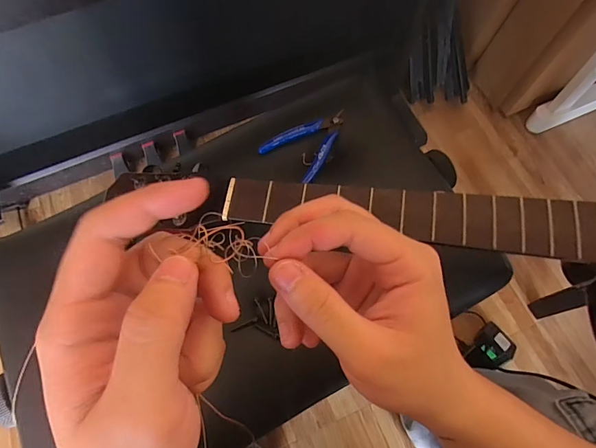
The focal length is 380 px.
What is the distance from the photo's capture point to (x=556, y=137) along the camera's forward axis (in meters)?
1.051

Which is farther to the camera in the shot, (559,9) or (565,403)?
(559,9)

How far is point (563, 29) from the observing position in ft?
2.887

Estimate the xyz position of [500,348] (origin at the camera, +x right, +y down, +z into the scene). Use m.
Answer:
(0.415, 0.256, 0.790)

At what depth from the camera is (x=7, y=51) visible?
86.3cm

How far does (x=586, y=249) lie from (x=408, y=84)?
2.848 ft

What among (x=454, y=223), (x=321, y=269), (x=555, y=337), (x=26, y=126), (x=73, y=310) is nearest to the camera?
(x=73, y=310)

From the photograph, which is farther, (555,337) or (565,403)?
(555,337)

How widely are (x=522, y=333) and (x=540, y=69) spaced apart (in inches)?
25.45

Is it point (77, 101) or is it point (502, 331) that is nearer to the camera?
point (502, 331)

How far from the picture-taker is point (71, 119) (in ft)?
3.501

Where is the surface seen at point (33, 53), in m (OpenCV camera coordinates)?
(-0.618, -0.399, 0.899)

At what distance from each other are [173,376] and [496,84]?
3.880 ft

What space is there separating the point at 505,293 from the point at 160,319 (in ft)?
3.115

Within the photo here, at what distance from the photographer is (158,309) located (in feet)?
0.458

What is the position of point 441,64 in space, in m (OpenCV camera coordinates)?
(0.378, -0.422, 1.016)

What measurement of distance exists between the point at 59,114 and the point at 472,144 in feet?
3.723

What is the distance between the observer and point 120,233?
15.6 cm

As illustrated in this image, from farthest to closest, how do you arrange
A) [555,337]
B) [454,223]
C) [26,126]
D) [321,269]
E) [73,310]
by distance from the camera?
1. [26,126]
2. [555,337]
3. [454,223]
4. [321,269]
5. [73,310]

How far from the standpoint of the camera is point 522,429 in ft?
0.701

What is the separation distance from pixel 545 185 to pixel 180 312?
1114 mm

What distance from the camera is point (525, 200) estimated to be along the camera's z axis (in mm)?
336

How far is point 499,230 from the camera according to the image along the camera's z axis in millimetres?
331
